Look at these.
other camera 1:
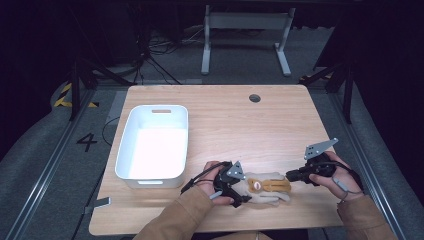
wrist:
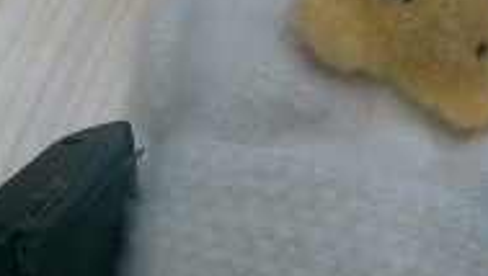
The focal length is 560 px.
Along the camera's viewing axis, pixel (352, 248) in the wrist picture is 2.7 inches out.
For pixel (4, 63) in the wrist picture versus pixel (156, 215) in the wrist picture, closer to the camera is pixel (156, 215) in the wrist picture.
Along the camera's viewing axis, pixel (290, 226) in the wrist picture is 2.8 inches out.
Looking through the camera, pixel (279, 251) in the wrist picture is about 2.8 inches away.
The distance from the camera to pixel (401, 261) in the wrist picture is 2.6 inches.
